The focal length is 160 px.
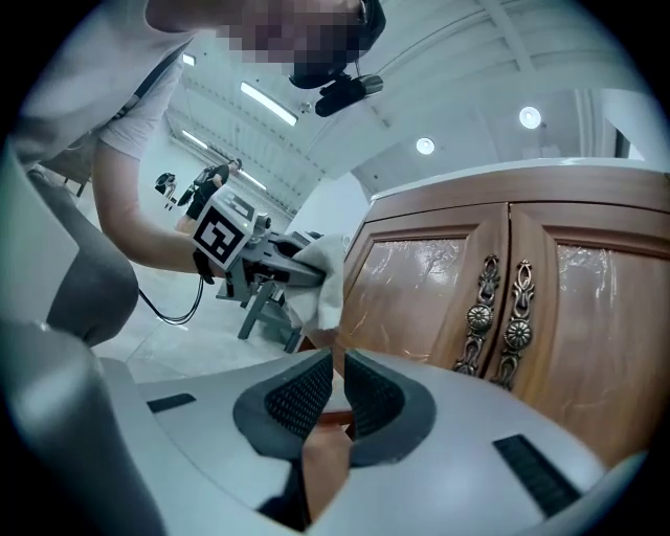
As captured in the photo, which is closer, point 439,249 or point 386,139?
point 439,249

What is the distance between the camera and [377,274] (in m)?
0.264

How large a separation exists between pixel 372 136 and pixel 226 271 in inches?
122.58

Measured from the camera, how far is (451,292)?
0.155 metres

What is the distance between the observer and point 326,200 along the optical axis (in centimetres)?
356.1

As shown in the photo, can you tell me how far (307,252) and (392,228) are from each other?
0.165 meters

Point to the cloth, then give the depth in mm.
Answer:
(331, 293), 216 mm

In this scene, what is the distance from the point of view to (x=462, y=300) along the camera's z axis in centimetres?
13.7

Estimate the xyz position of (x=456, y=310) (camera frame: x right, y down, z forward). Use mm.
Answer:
(120, 44, 137)

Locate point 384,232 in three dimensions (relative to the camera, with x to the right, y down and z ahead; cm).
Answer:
(8.8, -6.8, 29.8)

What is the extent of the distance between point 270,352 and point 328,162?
3.939m

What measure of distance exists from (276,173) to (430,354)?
588.5 centimetres

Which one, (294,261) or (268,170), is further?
(268,170)

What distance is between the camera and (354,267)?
1.059ft

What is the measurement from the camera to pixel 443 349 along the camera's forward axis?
0.128 m

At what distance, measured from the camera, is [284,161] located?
152.43 inches

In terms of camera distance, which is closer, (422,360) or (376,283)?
(422,360)

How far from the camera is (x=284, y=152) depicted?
10.622 ft
